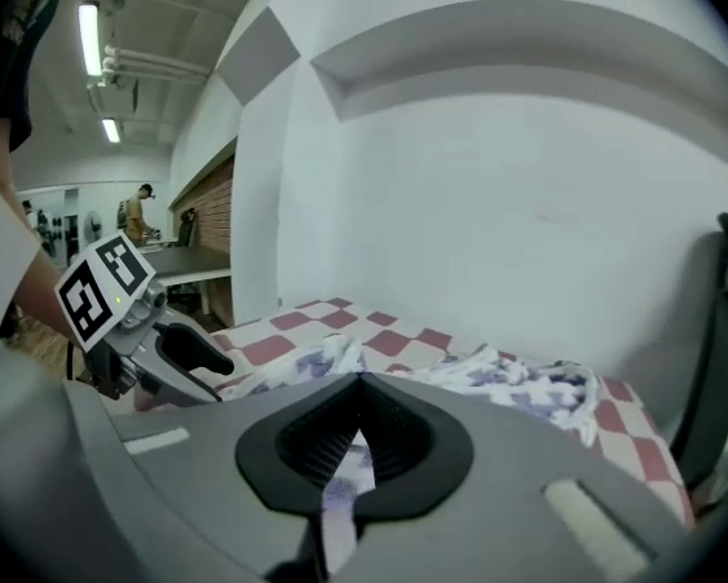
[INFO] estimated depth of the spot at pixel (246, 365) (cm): 25.9
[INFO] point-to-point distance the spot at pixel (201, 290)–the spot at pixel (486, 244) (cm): 251.2
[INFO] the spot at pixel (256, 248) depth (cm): 54.8
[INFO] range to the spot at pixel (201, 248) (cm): 142.4
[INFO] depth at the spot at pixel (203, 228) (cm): 156.0
